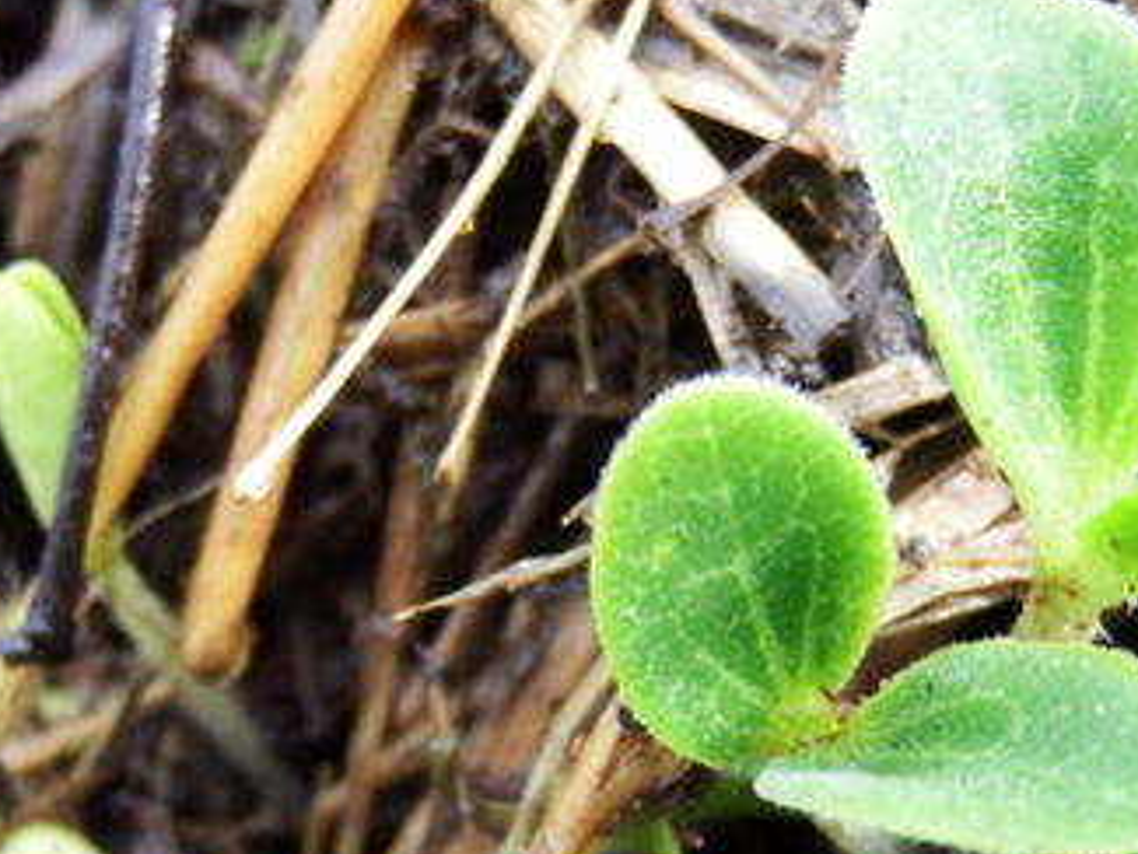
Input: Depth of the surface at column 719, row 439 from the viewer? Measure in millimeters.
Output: Around 101 millimeters
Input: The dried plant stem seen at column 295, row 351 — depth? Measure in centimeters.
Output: Around 14.3 centimeters
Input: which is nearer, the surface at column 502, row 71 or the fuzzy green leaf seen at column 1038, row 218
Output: The fuzzy green leaf seen at column 1038, row 218
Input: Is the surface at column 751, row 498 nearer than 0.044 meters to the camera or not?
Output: No
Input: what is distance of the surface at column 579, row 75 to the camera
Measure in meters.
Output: Around 0.136 meters
